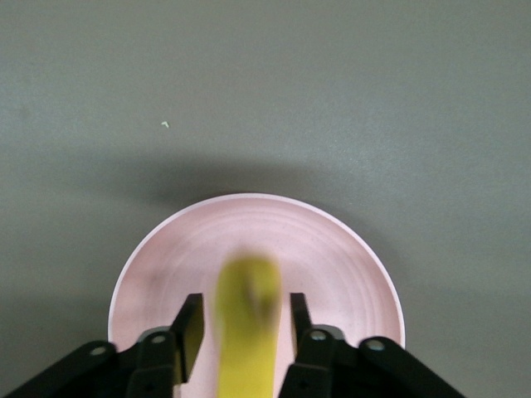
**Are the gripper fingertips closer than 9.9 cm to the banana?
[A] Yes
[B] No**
[A]

